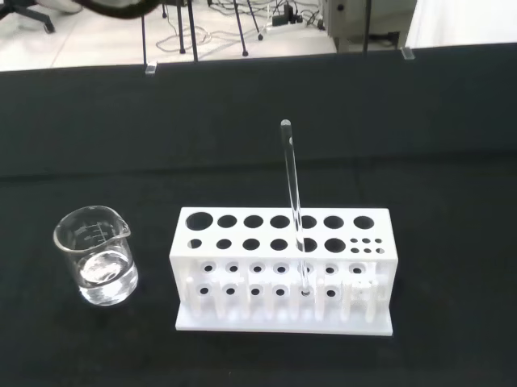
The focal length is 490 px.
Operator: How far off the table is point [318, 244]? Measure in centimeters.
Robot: It's 8.8 cm up.
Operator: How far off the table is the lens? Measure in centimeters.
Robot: It's 47.0 cm up.
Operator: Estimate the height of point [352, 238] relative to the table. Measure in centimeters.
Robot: It's 8.7 cm up.
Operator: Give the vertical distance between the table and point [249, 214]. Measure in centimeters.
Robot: It's 8.7 cm up.
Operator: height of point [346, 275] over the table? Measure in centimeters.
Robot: Its height is 6.0 cm.
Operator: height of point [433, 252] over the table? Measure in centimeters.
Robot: Its height is 0.0 cm.
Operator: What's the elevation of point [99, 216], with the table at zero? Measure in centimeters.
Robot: Its height is 8.5 cm.
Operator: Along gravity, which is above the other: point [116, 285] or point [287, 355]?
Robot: It's point [116, 285].
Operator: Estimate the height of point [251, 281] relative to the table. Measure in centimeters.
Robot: Its height is 4.0 cm.
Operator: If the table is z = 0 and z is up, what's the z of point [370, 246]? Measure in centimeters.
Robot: It's 8.7 cm up.
